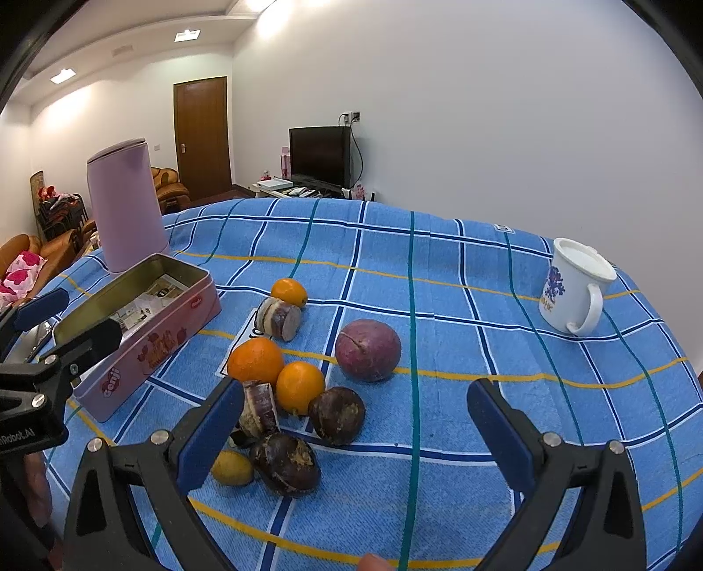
1. In a camera coordinate system whose z axis points into the scene, would the small yellow fruit at 232,468 sit at a higher z than the round purple fruit at 368,350?
No
2. Would the white mug need a longer hook than the small yellow fruit at 232,468 to pull it in to the camera?
Yes
3. If the robot clears objects from right to left in the image, which does it pick first, the round purple fruit at 368,350 or the small yellow fruit at 232,468?
The round purple fruit
4. If a cursor moved straight across the picture from left to right, would it pass the white mug before the small yellow fruit at 232,468?
No
5. With the camera looking straight north, which compass direction, east or west, leads from the white mug toward the round purple fruit at 368,350?
West
6. If the screen darkens row by row starting at the bottom, which of the small yellow fruit at 232,468 or the white mug goes dark first?
The small yellow fruit
